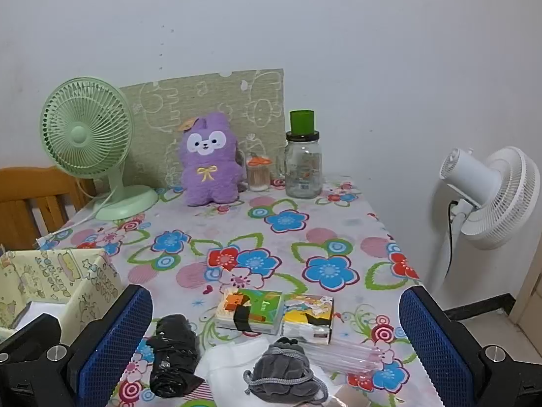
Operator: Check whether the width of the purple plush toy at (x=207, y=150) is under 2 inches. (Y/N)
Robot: N
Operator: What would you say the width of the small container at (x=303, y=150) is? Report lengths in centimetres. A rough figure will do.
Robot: The breadth of the small container at (x=303, y=150) is about 8 centimetres.
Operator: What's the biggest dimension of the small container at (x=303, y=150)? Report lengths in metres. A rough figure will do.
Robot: The maximum extent of the small container at (x=303, y=150) is roughly 0.19 metres.
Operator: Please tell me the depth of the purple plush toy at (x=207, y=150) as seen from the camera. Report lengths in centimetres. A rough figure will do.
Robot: The purple plush toy at (x=207, y=150) has a depth from the camera of 66 centimetres.
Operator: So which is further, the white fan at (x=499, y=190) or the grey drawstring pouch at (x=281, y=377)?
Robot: Checking the white fan at (x=499, y=190) against the grey drawstring pouch at (x=281, y=377), the farther from the camera turns out to be the white fan.
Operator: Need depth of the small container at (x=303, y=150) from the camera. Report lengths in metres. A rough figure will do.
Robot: The small container at (x=303, y=150) lies at roughly 0.63 metres from the camera.
